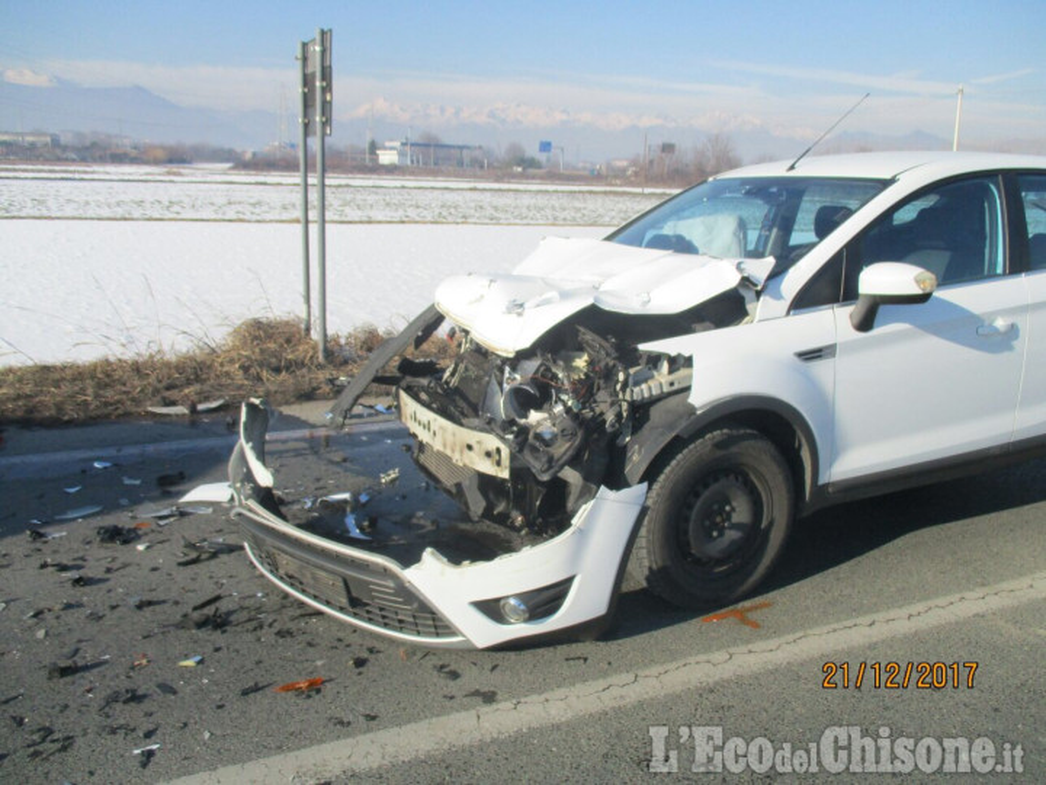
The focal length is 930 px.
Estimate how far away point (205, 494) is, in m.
4.855
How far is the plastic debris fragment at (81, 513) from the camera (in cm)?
520.7
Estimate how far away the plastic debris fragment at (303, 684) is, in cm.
344.1
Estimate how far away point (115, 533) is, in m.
4.852
